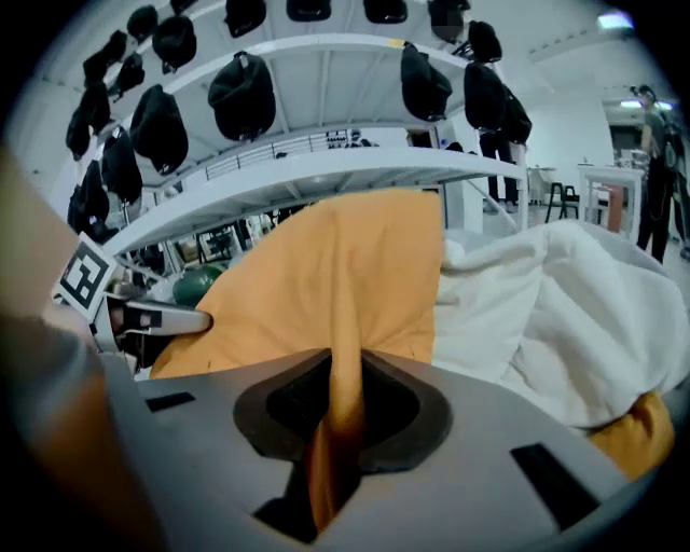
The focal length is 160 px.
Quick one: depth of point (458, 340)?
17.8 centimeters
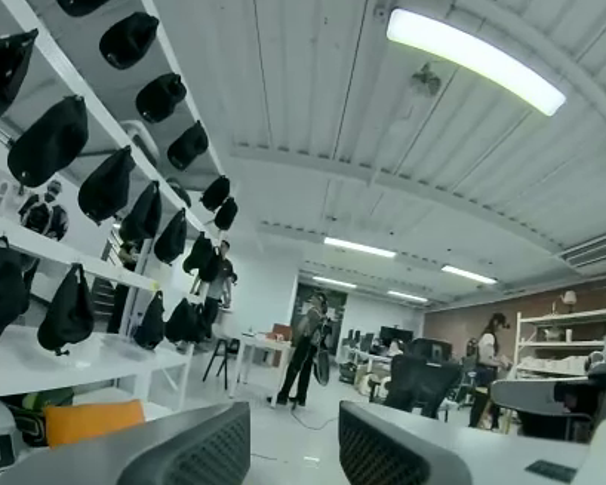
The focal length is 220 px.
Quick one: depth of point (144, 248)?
159.6 centimeters
